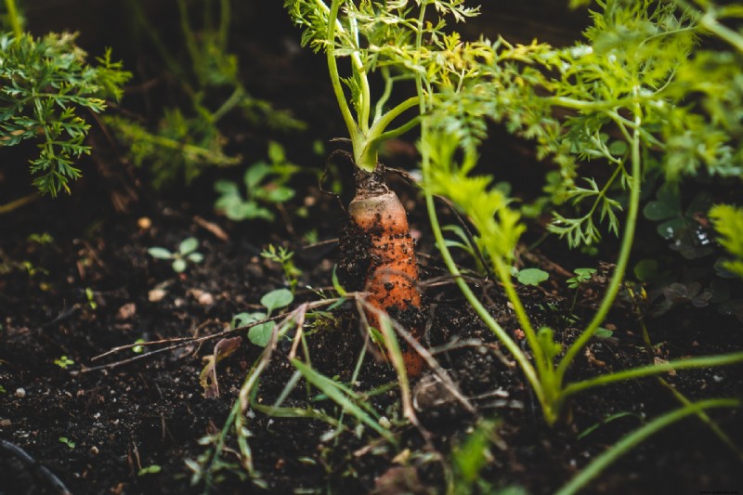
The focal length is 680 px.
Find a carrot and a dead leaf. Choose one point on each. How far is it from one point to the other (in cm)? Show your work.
Carrot: pixel (387, 255), depth: about 27.2 cm
Dead leaf: pixel (212, 366), depth: about 27.5 cm
Difference in the image plane: about 8.4 cm
Depth difference = 27.5 - 27.2 = 0.3 cm
Straight-line distance = sqrt(difference in the image plane^2 + depth difference^2) = sqrt(8.4^2 + 0.3^2) = 8.4 cm
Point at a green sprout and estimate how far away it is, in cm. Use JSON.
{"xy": [257, 188], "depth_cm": 41.8}
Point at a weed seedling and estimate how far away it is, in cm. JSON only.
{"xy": [267, 327], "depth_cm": 30.1}
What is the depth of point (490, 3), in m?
0.37
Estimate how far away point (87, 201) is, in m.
0.39
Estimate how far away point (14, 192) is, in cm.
37.5
